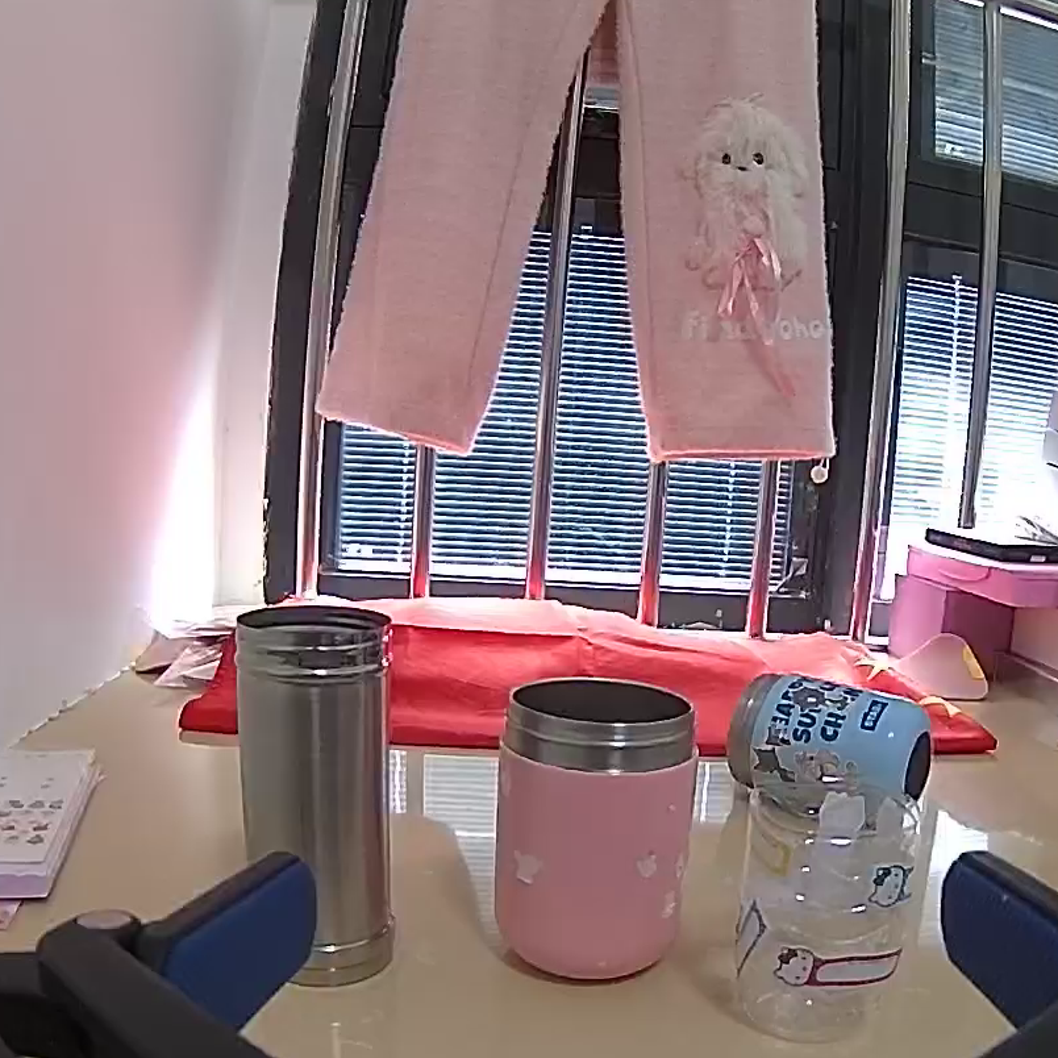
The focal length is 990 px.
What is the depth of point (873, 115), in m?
1.08
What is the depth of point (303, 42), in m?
1.02
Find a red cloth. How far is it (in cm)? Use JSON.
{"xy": [463, 657], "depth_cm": 83.7}
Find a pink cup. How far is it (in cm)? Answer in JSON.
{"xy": [595, 763], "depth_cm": 36.9}
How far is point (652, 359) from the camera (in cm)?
100.3
